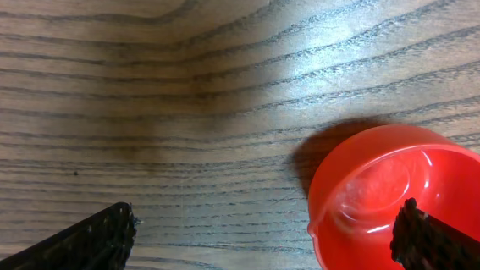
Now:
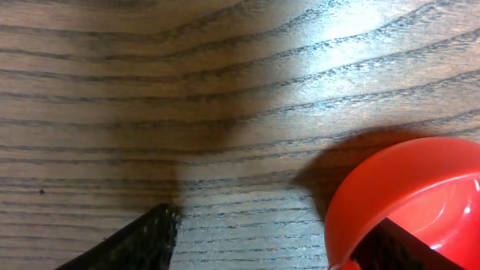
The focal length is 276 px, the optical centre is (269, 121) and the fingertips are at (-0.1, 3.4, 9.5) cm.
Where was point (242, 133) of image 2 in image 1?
[240, 124]
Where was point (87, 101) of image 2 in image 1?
[115, 98]
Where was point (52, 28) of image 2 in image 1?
[91, 40]
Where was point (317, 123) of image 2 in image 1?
[302, 116]
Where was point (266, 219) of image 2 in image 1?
[261, 197]
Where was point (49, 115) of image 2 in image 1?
[85, 110]
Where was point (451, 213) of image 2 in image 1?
[415, 188]
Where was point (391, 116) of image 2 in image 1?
[362, 110]
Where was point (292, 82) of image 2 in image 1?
[281, 82]
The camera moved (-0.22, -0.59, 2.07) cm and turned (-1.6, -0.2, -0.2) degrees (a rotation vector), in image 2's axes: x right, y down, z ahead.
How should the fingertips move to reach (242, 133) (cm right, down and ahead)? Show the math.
Same point in image 1: (240, 124)
Lens distortion: small
With the camera's turn undone = (240, 124) rotated by (1.6, 0.2, 0.2) degrees = (241, 116)
Disparity in y = 116 - 133 = -17 px
Pixels from centre = 116 - 121 = -5 px
Depth = (focal length × move down - pixels from centre × move ahead) / disparity = (276 × (-0.59) - (-5) × 2.07) / (-17) = (-162.84 - (-10.35)) / (-17) = -152.49 / (-17) = 9.0 cm
Right of the camera = (x - centre x) × depth / focal length = (242 - 269) × 9.0 / 276 = -0.9 cm
Down from the camera = (y - centre y) × depth / focal length = (133 - 121) × 9.0 / 276 = 0.4 cm
From the fingertips = (right, down, depth) - fingertips = (-0.9, 0.4, 9.0) - (-0.1, 3.4, 9.5) = (-0.8, -3.0, -0.5) cm
Would closing now pinch that exact spot? no
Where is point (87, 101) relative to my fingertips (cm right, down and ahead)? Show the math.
Same point in image 1: (115, 98)
Lens distortion: small
With the camera's turn undone = (115, 98) rotated by (1.6, 0.2, 0.2) degrees = (116, 90)
Disparity in x = 116 - 87 = 29 px
Pixels from centre = 116 - 269 = -153 px
Depth = (focal length × move right - pixels from centre × move ahead) / disparity = (276 × (-0.22) - (-153) × 2.07) / 29 = (-60.72 - (-316.71)) / 29 = 255.99 / 29 = 8.8 cm
Right of the camera = (x - centre x) × depth / focal length = (87 - 269) × 8.8 / 276 = -5.8 cm
Down from the camera = (y - centre y) × depth / focal length = (101 - 121) × 8.8 / 276 = -0.6 cm
From the fingertips = (right, down, depth) - fingertips = (-5.8, -0.6, 8.8) - (-0.1, 3.4, 9.5) = (-5.7, -4.0, -0.7) cm
Would closing now pinch that exact spot? no
